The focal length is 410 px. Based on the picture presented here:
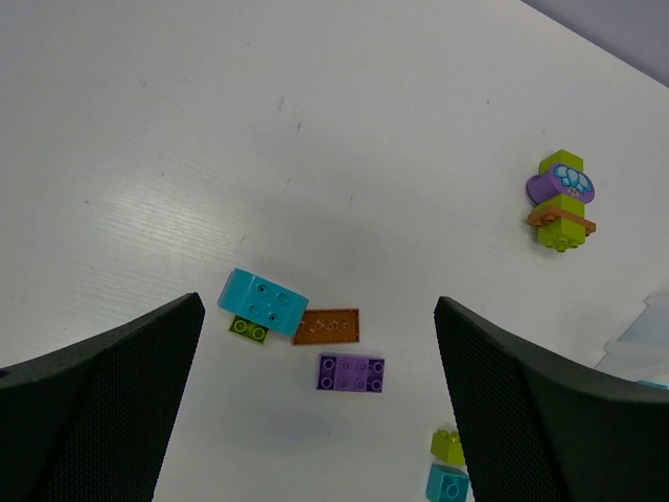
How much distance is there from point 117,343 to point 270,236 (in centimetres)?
28.5

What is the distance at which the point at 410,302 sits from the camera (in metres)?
0.412

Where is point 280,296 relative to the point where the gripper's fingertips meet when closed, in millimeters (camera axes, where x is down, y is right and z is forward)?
(14, -33, 153)

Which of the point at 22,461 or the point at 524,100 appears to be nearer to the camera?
the point at 22,461

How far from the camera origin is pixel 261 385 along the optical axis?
36.5 centimetres

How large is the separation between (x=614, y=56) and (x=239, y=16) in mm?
470

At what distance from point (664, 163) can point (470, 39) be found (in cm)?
31.2

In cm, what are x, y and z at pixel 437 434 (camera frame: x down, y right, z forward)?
(18.0, 10.4, 40.5)

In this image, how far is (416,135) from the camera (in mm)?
429

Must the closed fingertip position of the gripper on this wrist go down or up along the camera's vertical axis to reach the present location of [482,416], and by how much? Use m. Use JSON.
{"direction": "down", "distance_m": 0.024}

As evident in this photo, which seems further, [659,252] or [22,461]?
[659,252]

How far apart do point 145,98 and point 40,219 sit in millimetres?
133

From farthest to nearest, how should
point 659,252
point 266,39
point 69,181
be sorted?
point 659,252 > point 266,39 > point 69,181

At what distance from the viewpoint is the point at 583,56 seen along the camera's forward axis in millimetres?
504

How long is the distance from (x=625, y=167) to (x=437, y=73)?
277 millimetres

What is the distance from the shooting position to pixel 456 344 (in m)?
0.125

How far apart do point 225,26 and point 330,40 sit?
103 mm

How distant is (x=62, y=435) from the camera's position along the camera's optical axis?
0.243 ft

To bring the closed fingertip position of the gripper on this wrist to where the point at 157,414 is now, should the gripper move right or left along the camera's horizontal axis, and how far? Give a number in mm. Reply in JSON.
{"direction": "left", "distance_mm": 43}

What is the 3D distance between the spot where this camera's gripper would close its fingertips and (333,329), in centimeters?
24.0

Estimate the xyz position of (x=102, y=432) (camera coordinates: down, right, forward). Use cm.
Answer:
(3.8, -5.0, 8.7)

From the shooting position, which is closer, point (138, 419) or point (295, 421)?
point (138, 419)

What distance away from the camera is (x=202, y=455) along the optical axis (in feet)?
1.137

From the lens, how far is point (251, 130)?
38.1 cm

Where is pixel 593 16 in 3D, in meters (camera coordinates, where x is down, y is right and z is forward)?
(-0.289, 0.317, 0.493)

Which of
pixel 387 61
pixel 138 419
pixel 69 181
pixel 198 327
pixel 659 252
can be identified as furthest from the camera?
pixel 659 252

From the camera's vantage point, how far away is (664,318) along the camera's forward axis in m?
0.463
